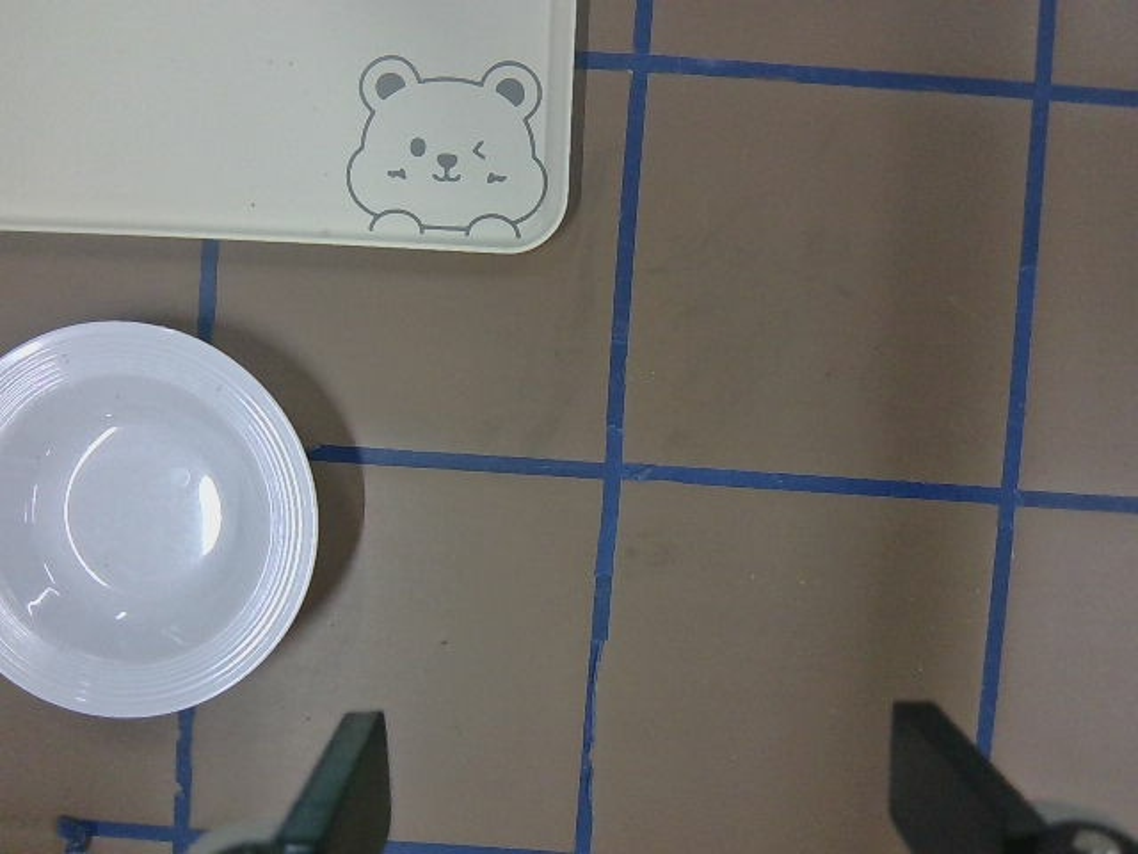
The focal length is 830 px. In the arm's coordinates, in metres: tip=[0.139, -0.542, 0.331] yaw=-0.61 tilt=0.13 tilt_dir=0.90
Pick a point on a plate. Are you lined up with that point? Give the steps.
Plate: pixel (160, 497)
Going straight down, the gripper lands at: (591, 533)
Gap right in the picture ≈ -0.253 m
Gap up in the picture ≈ 0.027 m
Picture right, in the arm's axes = (cos(yaw), sin(yaw)) = (cos(-0.61), sin(-0.61)) = (0.820, -0.573)
Picture up, in the arm's axes = (-sin(yaw), cos(yaw)) = (0.573, 0.820)
Move = gap right · picture right + gap up · picture up = -0.253 · (0.820, -0.573) + 0.027 · (0.573, 0.820) = (-0.192, 0.167) m
Target = tip + move = (0.139, -0.542) + (-0.192, 0.167) = (-0.053, -0.375) m
Distance to move = √((-0.192)² + 0.167²) = 0.254 m
Lined up (within 0.02 m)? 0.254 ≥ 0.02, so no
